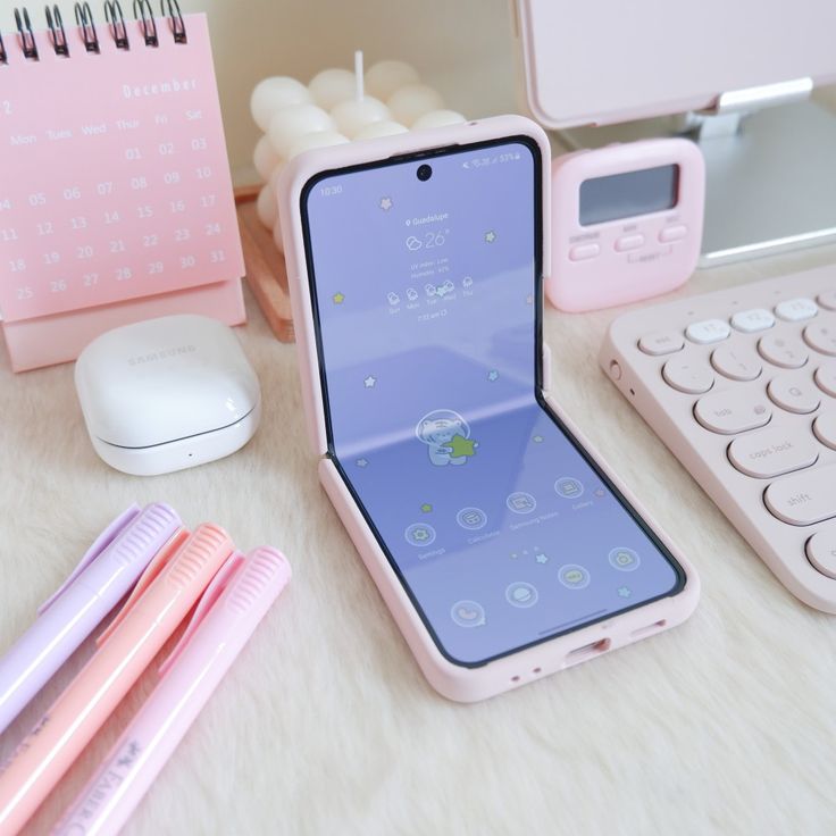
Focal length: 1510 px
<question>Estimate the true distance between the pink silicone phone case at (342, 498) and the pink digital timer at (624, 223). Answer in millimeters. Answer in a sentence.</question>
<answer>Going straight from the pink silicone phone case at (342, 498) to the pink digital timer at (624, 223) covers 140 millimeters.</answer>
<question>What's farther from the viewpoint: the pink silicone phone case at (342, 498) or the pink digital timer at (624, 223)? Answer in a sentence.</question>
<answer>Between the pink silicone phone case at (342, 498) and the pink digital timer at (624, 223), the more distant from the lens is the pink digital timer.</answer>
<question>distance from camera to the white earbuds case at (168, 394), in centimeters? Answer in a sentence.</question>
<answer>Measured from the camera, the white earbuds case at (168, 394) is 42.4 centimeters away.</answer>
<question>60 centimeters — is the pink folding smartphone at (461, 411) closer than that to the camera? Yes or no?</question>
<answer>yes</answer>
